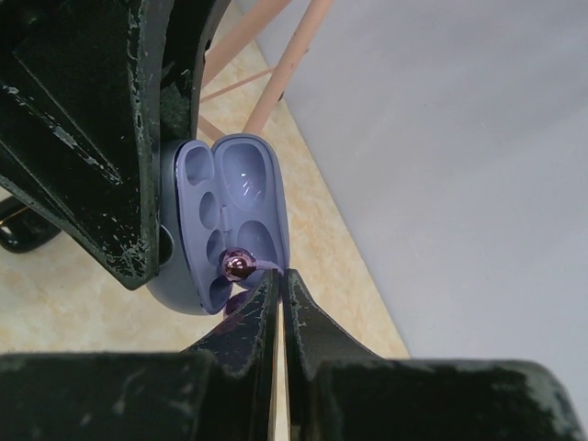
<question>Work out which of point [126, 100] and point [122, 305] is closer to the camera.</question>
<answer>Point [126, 100]</answer>
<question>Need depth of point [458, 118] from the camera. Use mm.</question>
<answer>Approximately 470 mm</answer>
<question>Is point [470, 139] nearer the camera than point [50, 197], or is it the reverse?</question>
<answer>Point [50, 197]</answer>
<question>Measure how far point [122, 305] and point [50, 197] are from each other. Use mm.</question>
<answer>Approximately 271 mm</answer>
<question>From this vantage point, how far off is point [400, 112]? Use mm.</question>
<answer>Approximately 510 mm</answer>
